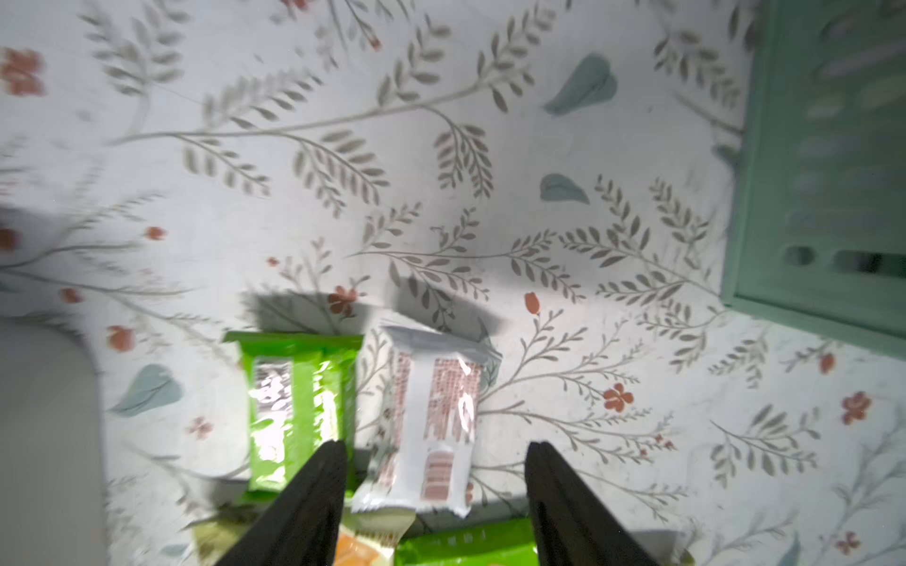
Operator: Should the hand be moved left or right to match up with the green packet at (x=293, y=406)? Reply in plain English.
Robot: The green packet at (x=293, y=406)? left.
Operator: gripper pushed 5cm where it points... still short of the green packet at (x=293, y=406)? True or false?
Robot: false
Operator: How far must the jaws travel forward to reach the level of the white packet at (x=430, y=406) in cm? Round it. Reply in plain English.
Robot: Still 3cm.
